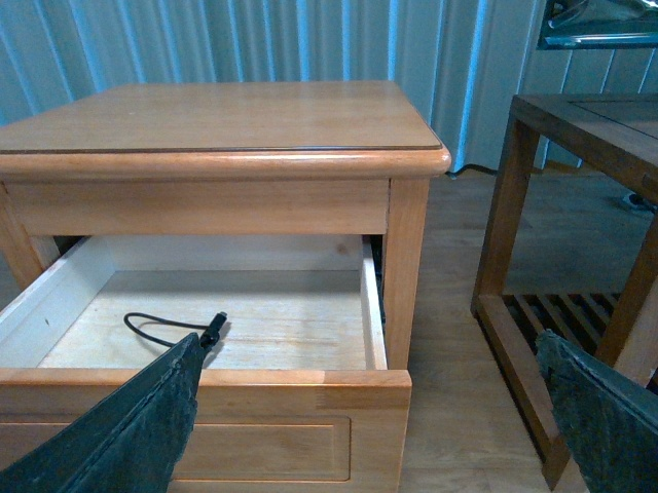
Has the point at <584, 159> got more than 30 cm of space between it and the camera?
Yes.
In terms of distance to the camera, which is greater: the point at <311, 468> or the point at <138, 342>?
The point at <138, 342>.
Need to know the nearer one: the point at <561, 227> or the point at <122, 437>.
The point at <122, 437>.
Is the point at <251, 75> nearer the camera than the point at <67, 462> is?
No.
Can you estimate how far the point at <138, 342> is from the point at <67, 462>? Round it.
About 42 cm.
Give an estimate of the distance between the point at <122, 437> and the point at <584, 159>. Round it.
About 58 cm.
